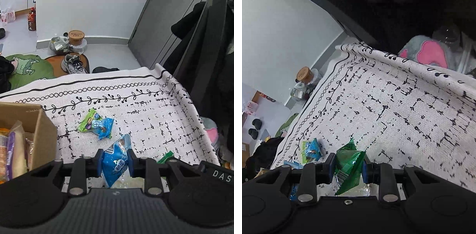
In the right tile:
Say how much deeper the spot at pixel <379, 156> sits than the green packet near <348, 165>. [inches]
3.6 in.
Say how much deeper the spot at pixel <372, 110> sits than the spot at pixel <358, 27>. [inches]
1.9 in.
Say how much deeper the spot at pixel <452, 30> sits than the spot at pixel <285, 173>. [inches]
4.8 in.
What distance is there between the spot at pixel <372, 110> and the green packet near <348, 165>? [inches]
5.6 in.
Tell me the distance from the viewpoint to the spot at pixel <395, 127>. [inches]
8.6 in.
